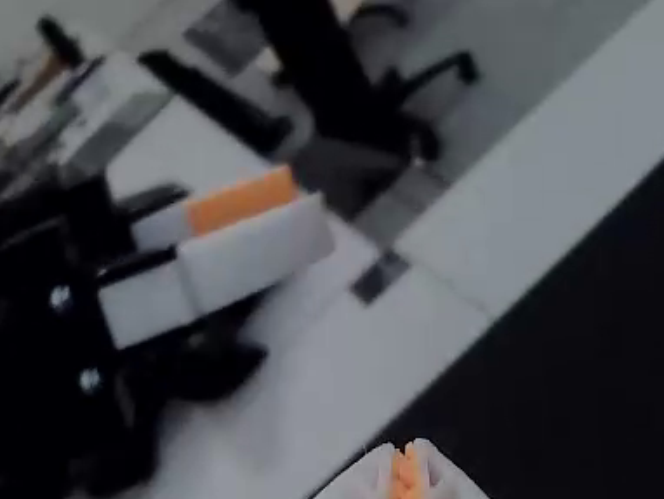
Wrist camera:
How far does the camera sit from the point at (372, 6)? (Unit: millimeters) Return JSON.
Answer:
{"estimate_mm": 3713}
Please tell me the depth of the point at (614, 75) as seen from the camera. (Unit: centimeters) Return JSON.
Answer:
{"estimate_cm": 77.3}
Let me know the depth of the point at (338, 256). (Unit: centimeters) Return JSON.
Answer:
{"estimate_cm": 85.3}
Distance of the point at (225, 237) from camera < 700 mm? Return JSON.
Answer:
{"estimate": true}
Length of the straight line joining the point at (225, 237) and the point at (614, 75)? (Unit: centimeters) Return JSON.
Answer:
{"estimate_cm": 53.7}
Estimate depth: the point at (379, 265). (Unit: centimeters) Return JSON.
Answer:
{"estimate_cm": 79.5}
